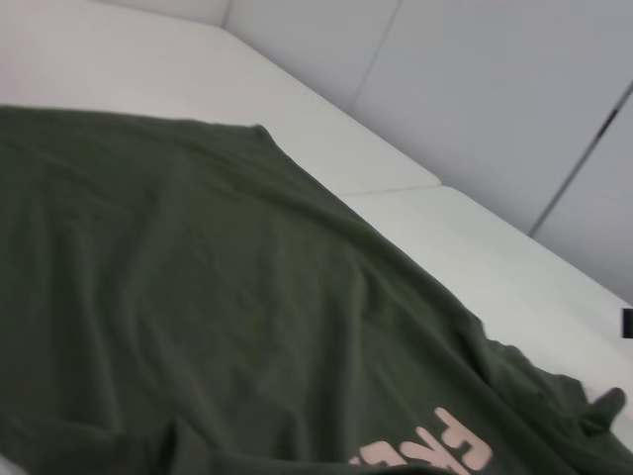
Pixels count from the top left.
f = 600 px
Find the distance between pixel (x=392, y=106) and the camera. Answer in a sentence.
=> It's roughly 104.9 cm from the lens.
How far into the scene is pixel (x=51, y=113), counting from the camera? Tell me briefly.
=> Approximately 57.5 cm.
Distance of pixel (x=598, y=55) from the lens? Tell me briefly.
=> Estimated at 84.5 cm.
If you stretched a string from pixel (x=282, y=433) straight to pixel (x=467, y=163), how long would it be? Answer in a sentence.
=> That's roughly 72.1 cm.
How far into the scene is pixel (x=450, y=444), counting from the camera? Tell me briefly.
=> 41.2 cm from the camera.
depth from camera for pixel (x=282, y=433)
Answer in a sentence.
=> It's about 35.3 cm away.
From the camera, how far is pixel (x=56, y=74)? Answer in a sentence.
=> Pixel (x=56, y=74) sits about 68.4 cm away.
